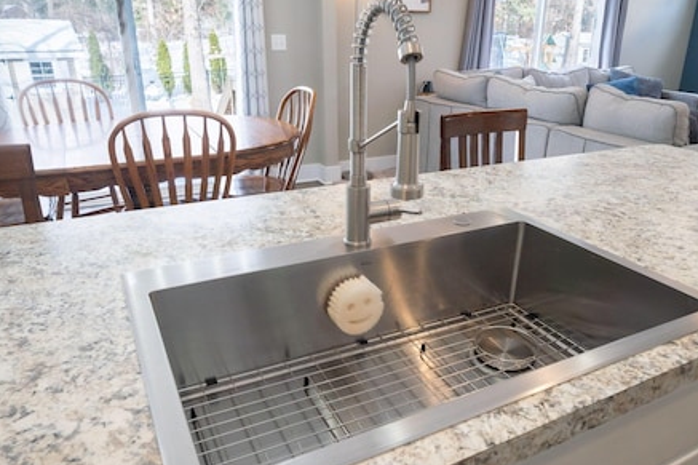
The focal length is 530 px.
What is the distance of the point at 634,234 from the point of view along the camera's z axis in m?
1.07

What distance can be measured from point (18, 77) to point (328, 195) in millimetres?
3399

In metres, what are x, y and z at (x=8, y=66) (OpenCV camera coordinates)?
(-2.23, -1.10, 3.73)

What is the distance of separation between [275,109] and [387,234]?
3.61 m

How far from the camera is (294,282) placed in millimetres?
944

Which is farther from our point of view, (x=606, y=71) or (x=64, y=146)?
(x=606, y=71)

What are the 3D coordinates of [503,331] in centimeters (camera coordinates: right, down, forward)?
(30, 19, 101)

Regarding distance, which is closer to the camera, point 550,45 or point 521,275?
point 521,275

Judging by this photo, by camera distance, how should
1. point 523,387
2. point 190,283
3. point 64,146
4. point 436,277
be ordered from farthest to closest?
point 64,146 → point 436,277 → point 190,283 → point 523,387

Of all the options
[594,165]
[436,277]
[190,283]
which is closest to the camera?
[190,283]

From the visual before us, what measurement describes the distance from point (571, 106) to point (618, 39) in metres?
3.11

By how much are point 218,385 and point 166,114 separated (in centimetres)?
149

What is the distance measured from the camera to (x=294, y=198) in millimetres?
1298

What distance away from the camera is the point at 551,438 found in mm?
587

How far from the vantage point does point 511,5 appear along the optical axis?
5.37 metres

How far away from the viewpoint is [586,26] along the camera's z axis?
5837 mm

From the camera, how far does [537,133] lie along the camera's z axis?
3.51 m

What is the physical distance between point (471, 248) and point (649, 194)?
1.93 feet

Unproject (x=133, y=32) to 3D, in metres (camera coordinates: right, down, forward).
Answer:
(-1.53, -1.43, 3.97)

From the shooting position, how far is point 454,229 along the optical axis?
42.8 inches

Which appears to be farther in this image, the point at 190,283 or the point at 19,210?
the point at 19,210

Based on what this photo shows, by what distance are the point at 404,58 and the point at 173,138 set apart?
6.42ft

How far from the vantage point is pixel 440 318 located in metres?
1.08
